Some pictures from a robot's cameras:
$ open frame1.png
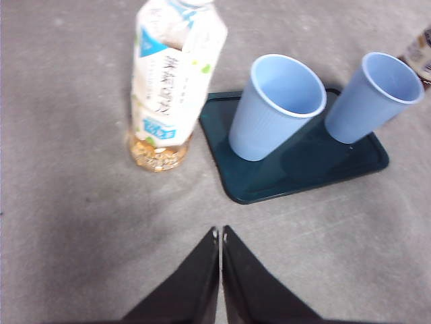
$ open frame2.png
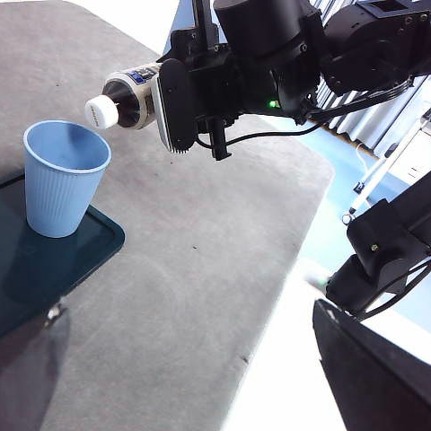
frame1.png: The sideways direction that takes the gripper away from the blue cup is left.
